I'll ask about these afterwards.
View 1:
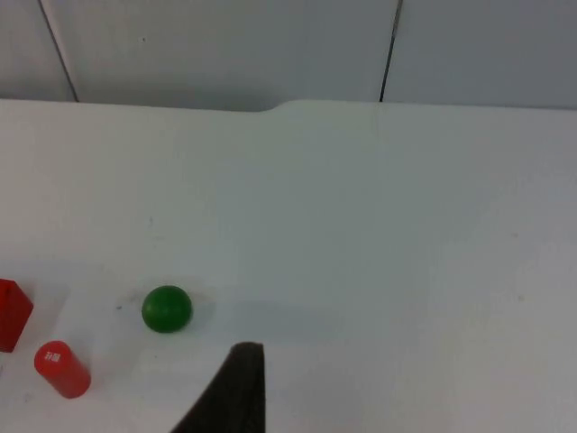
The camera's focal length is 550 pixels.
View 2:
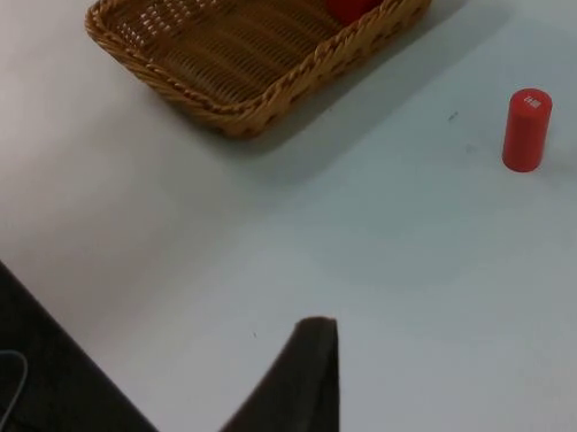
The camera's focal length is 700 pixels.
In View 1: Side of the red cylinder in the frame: left.
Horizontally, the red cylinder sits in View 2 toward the right.
